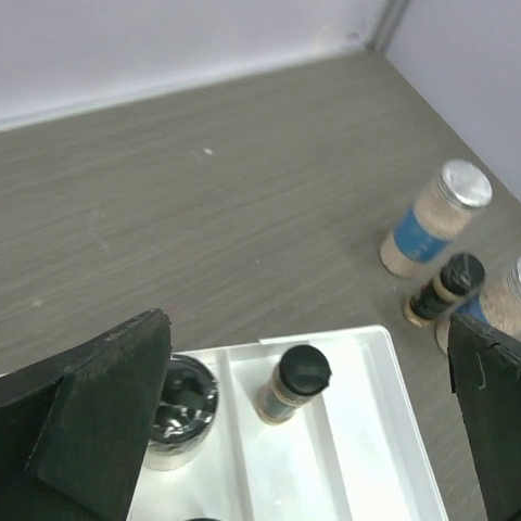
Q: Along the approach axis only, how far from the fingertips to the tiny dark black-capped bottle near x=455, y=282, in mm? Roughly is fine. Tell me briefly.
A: 201 millimeters in the pointing direction.
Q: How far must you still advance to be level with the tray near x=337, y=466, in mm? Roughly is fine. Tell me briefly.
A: Around 47 millimeters forward.
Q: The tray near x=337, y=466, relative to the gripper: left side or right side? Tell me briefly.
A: From what I can see, right.
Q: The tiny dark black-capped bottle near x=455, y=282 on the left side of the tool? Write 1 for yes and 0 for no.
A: 0
